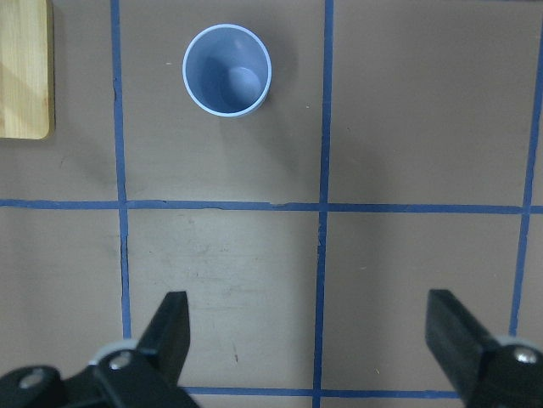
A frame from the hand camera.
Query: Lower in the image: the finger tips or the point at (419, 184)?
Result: In the image, the finger tips appear lower than the point at (419, 184).
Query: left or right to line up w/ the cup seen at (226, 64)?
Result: Confirmed: left.
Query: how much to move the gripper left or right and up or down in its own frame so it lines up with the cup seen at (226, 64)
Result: Shift 2.9 inches to the left and 5.1 inches up.
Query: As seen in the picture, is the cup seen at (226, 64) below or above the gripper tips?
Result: In the picture, the cup seen at (226, 64) is above the gripper tips.
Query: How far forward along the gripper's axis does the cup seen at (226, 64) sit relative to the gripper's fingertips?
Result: About 12.0 inches along the axis.
